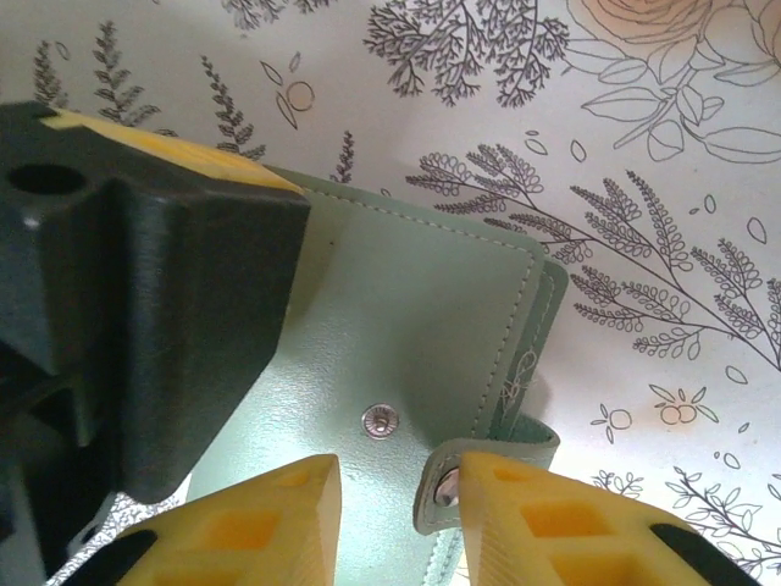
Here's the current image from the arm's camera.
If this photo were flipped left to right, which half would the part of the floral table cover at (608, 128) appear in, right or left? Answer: Left.
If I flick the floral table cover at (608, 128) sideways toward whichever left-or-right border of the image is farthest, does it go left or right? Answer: Left.
